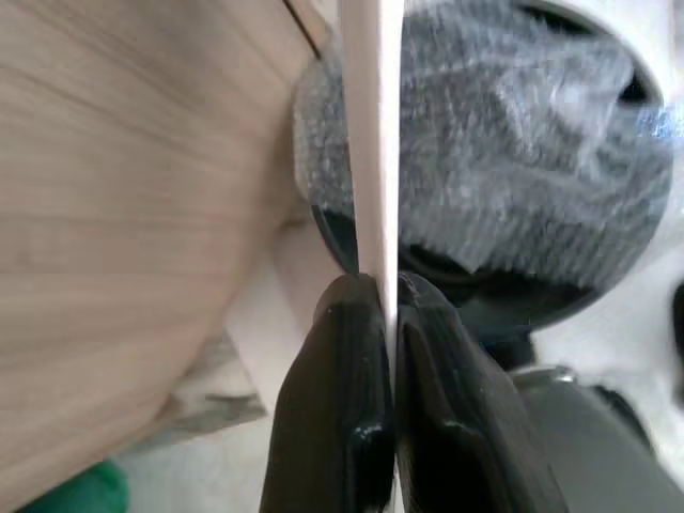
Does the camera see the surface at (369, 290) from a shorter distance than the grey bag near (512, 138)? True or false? true
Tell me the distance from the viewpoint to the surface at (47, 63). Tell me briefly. About 0.203 m.
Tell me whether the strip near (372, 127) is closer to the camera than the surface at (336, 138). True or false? true
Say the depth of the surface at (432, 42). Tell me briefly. Roughly 0.293 m.
